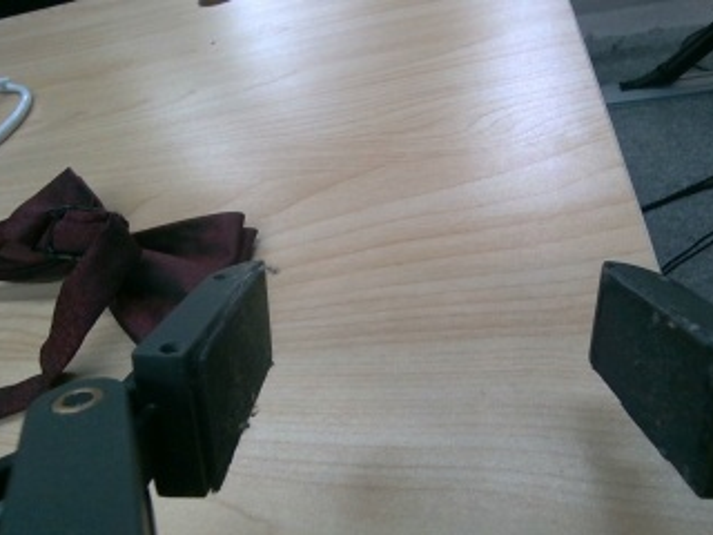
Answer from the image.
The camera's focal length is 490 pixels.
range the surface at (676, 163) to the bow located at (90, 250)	117 cm
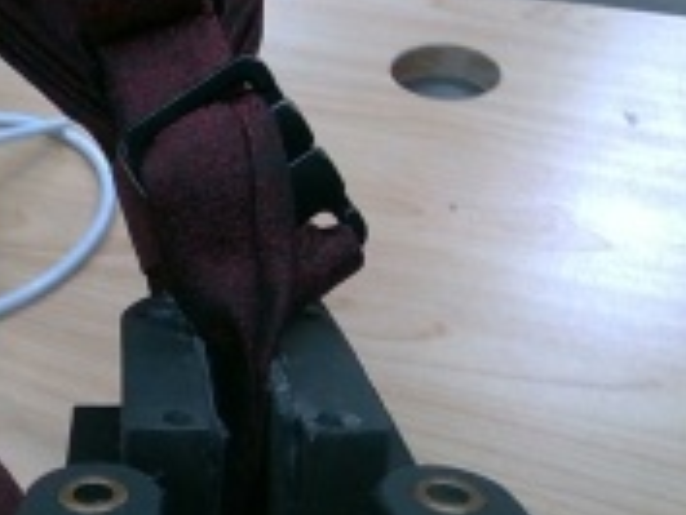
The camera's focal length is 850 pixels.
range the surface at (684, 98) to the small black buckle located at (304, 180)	35 cm
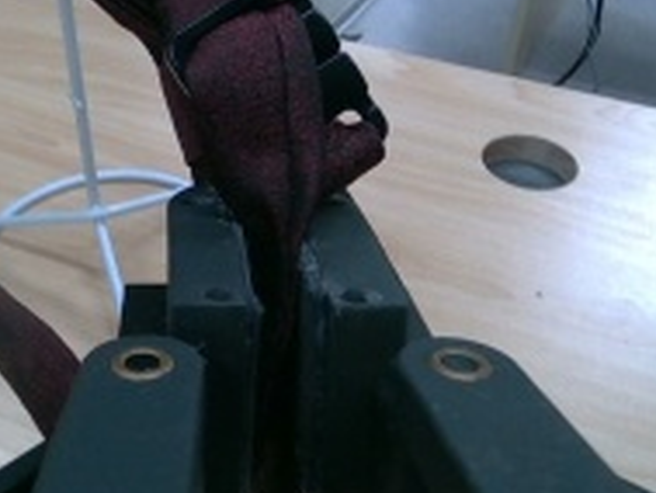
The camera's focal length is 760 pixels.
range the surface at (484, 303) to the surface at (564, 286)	4 cm
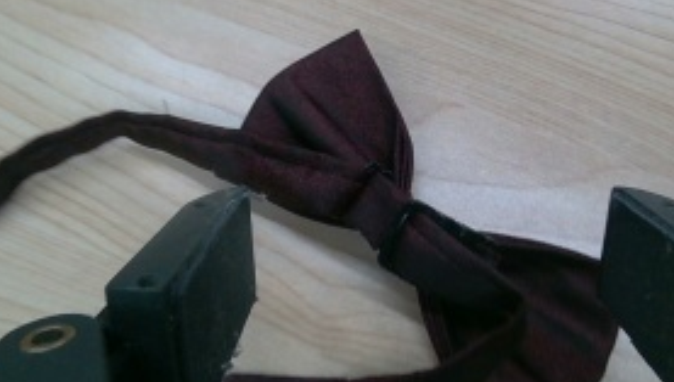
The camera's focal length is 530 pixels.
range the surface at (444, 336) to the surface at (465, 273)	2 cm
